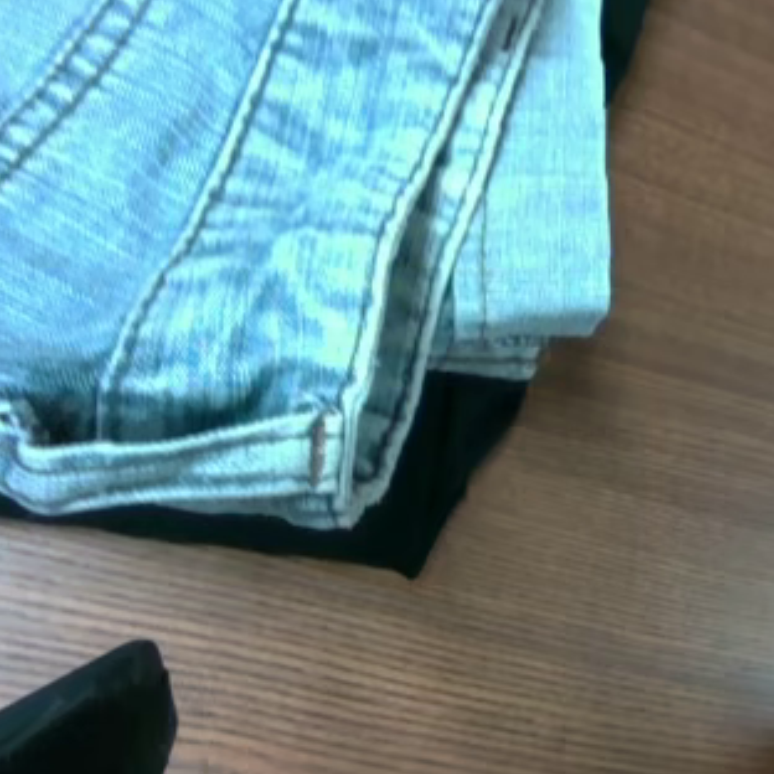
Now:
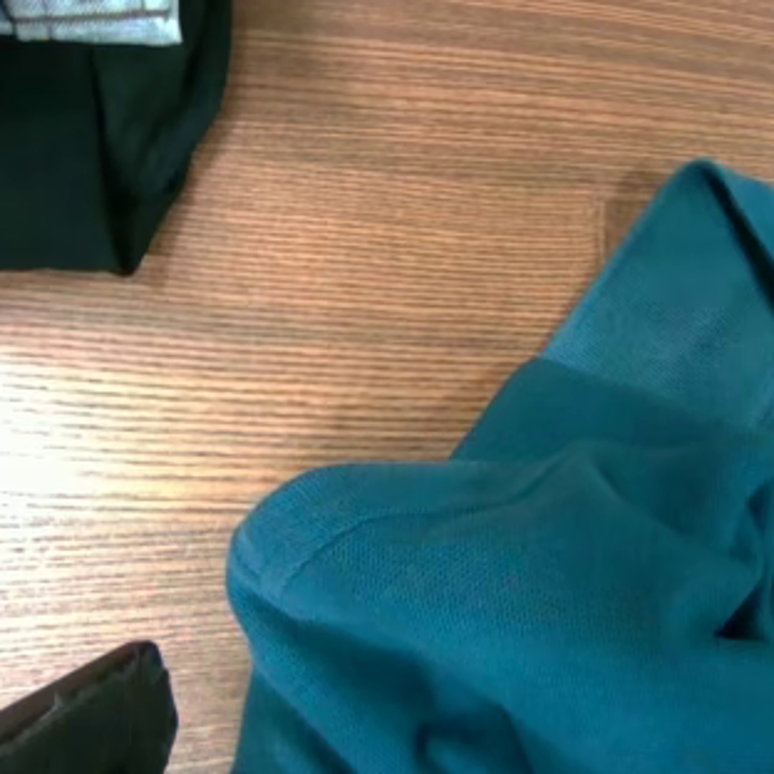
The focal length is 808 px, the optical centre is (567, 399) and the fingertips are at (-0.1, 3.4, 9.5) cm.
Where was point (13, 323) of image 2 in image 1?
[282, 597]
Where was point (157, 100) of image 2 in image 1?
[491, 422]
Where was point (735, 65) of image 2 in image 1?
out of view
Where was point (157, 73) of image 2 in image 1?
[492, 398]
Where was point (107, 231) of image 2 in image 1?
[421, 536]
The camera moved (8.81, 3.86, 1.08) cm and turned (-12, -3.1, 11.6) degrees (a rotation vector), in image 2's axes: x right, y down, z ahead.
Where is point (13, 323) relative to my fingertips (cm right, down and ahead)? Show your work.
Match in image 1: (282, 597)
Lens distortion: small
Corrected for the turn = (282, 597) rotated by (12, 3.1, -11.6) degrees = (365, 469)
Shift in x = 365 - 13 = 352 px
Pixels from centre = 365 - 567 = -202 px
Depth = (focal length * move right - pixels from centre * move ahead) / shift = (808 * 8.81 - (-202) * 1.08) / 352 = (7118.48 - (-218.16)) / 352 = 7336.64 / 352 = 20.8 cm
Right of the camera ≈ -14.4 cm
Down from the camera ≈ -2.0 cm
Offset = (right, down, depth) - fingertips = (-14.4, -2.0, 20.8) - (-0.1, 3.4, 9.5) = (-14.3, -5.4, 11.3) cm
Is that point where the fingertips would close? no
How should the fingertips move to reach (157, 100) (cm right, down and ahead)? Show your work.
Match in image 1: (491, 422)
Lens distortion: small
Corrected for the turn = (491, 422) rotated by (12, 3.1, -11.6) degrees = (523, 263)
Shift in x = 523 - 157 = 366 px
Pixels from centre = 523 - 567 = -44 px
Depth = (focal length * move right - pixels from centre * move ahead) / shift = (808 * 8.81 - (-44) * 1.08) / 366 = (7118.48 - (-47.52)) / 366 = 7166 / 366 = 19.6 cm
Right of the camera = (x - centre x) * depth / focal length = (157 - 567) * 19.6 / 808 = -9.9 cm
Down from the camera = (y - centre y) * depth / focal length = (100 - 399) * 19.6 / 808 = -7.3 cm
Offset = (right, down, depth) - fingertips = (-9.9, -7.3, 19.6) - (-0.1, 3.4, 9.5) = (-9.8, -10.7, 10.1) cm
Is that point where the fingertips would close? no
